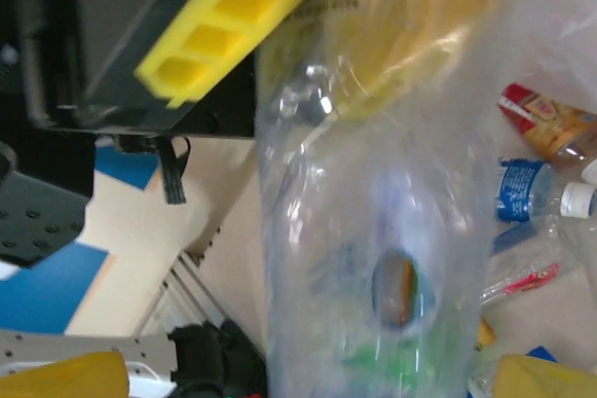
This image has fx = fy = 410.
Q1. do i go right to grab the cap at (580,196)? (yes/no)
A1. Yes

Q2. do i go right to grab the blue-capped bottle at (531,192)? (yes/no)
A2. Yes

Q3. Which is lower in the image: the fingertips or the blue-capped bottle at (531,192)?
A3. The fingertips

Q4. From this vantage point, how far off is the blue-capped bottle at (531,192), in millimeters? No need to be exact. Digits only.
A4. 355

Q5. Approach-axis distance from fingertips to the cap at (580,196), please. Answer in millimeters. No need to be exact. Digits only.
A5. 251

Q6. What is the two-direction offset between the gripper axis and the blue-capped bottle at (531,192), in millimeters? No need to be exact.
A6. right: 197, down: 59

